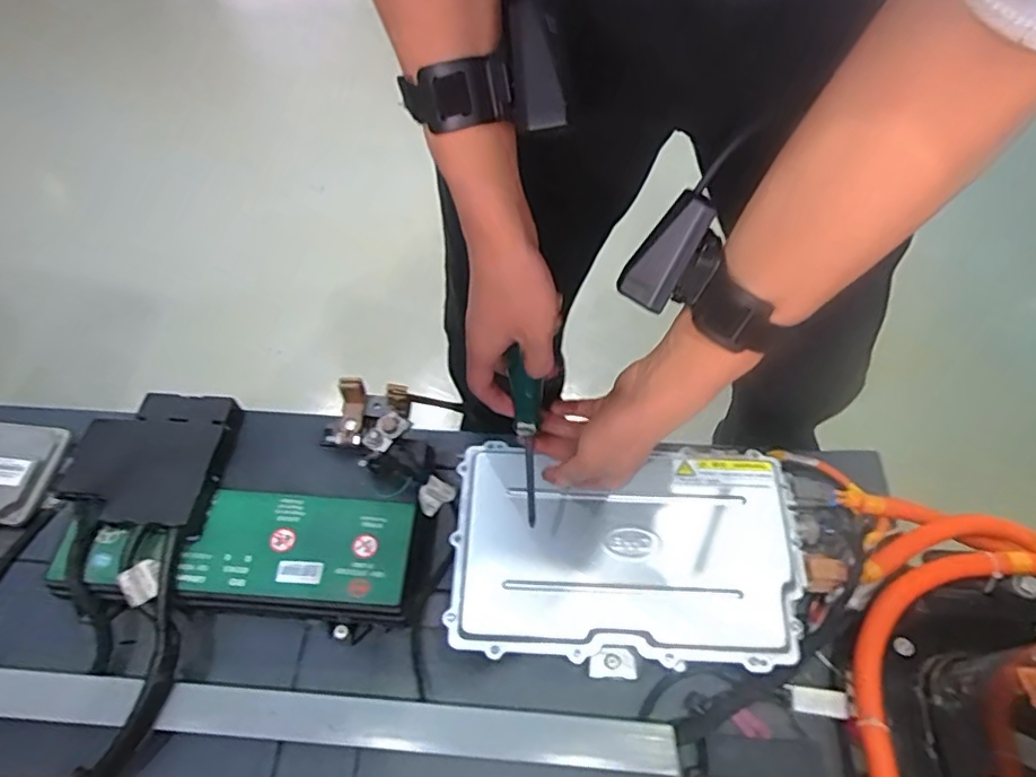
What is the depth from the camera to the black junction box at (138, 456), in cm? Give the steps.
Edge pixels: (55, 489), (243, 414)
Real span parallel to the image plane ≈ 21.3 cm
Span in the image = sqrt((243 - 55)^2 + (489 - 414)^2) = 202 px
Focal length ≈ 640 px
Distance = focal length * real span / span in the image = 640 * 21.3 / 202 = 67.5 cm
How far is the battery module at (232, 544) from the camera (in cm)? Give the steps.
Edge pixels: (94, 542), (409, 564)
Real span parallel to the image plane ≈ 32.1 cm
Span in the image = sqrt((409 - 94)^2 + (564 - 542)^2) = 316 px
Distance = focal length * real span / span in the image = 640 * 32.1 / 316 = 65.0 cm
